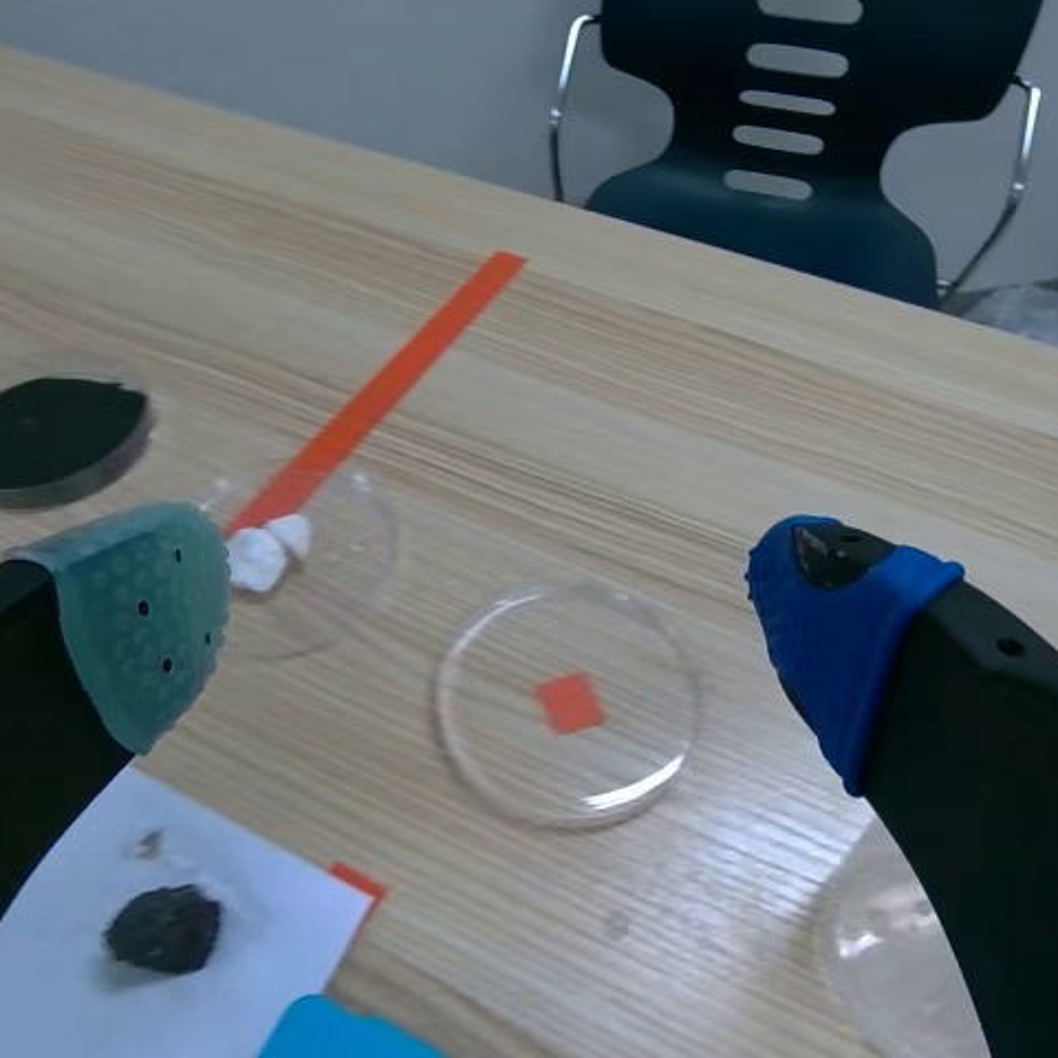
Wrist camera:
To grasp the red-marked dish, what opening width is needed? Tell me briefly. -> Around 9.3 centimeters across.
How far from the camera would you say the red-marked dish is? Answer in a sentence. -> The red-marked dish sits about 30.6 centimeters away.
